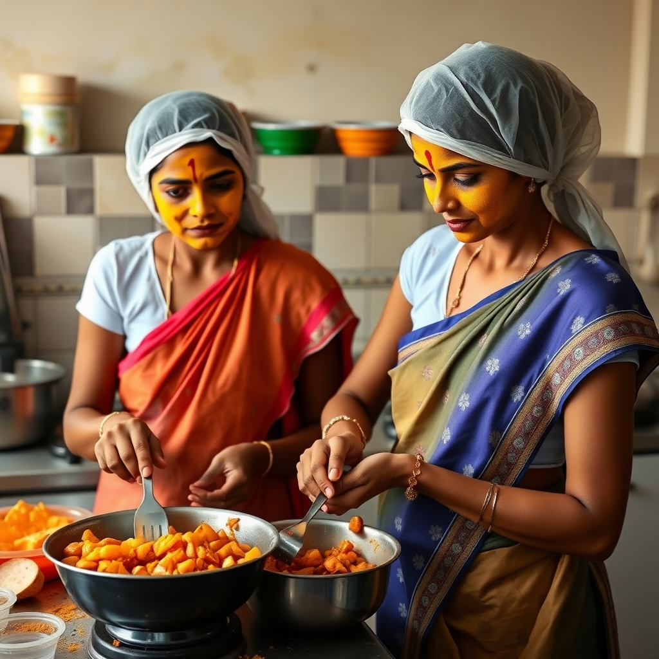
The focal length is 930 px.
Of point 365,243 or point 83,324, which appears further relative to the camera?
point 365,243

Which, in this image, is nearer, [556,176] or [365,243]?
[556,176]

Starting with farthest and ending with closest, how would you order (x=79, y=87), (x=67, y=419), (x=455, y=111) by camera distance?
(x=79, y=87) > (x=67, y=419) > (x=455, y=111)

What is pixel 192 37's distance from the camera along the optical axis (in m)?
2.80

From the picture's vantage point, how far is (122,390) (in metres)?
1.82

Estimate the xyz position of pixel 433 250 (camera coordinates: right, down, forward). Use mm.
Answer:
(183, -139, 1646)

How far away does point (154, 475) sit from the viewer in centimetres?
174

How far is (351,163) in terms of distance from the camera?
9.41 ft

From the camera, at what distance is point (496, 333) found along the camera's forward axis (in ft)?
4.66

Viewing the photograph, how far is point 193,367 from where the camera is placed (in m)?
1.78

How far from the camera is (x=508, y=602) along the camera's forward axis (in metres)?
1.43

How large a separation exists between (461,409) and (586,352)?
218 millimetres

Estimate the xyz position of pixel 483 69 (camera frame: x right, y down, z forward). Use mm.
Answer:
(223, -376, 1353)

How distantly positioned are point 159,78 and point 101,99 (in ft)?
0.60

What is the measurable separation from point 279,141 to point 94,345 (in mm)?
1184

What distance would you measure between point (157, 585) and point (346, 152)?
6.50 feet

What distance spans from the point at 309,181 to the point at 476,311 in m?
1.47

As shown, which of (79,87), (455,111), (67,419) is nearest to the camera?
(455,111)

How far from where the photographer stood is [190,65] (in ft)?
9.25

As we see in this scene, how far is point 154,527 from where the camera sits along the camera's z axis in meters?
1.33

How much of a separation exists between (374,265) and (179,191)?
4.24 feet

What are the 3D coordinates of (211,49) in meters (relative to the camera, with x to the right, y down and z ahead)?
(-0.36, -0.84, 2.82)

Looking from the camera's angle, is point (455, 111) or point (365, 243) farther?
point (365, 243)
